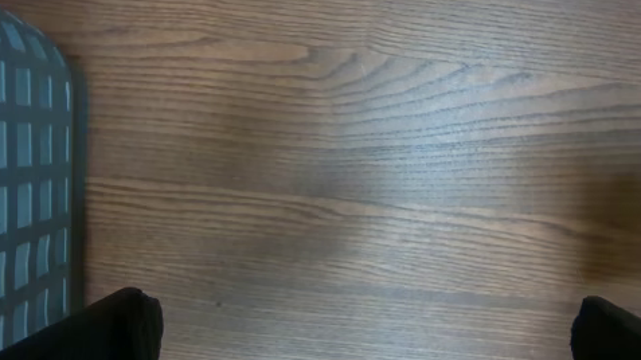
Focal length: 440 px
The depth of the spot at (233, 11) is 0.36 metres.
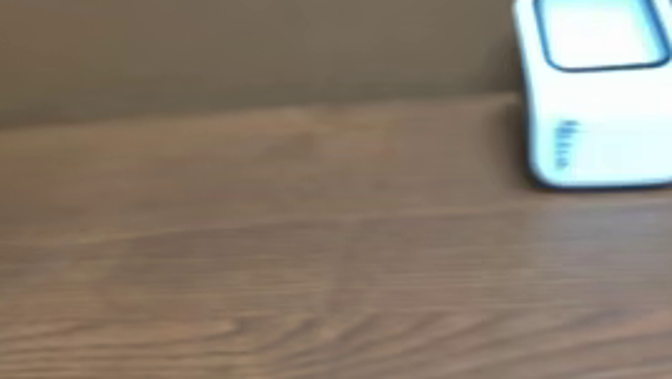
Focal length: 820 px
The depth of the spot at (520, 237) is 0.46 metres.
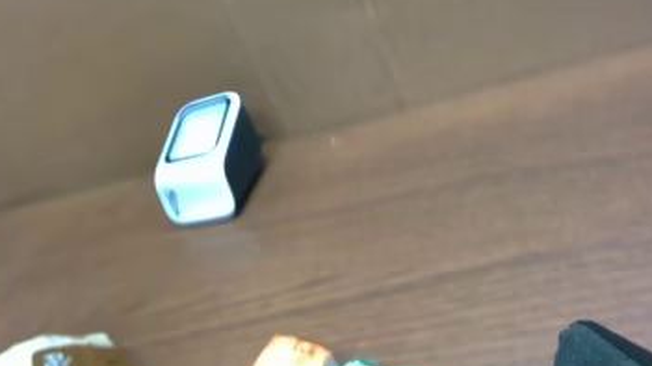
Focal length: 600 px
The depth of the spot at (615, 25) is 0.57 metres.
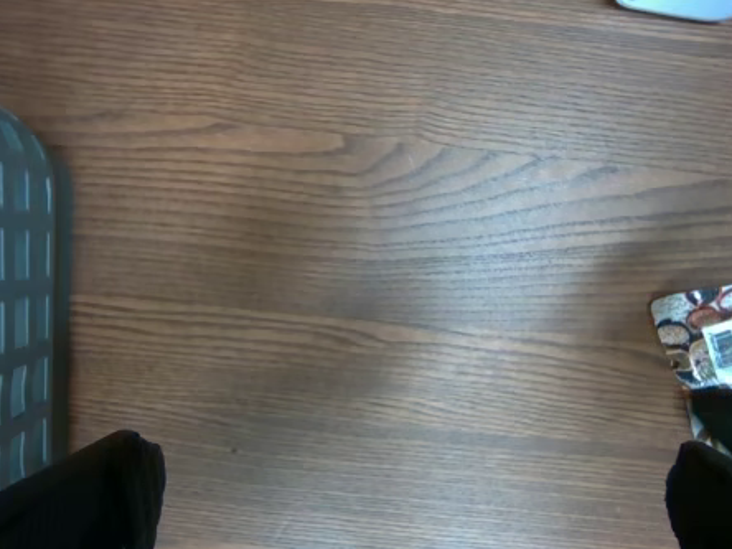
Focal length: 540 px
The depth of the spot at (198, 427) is 0.37 metres.
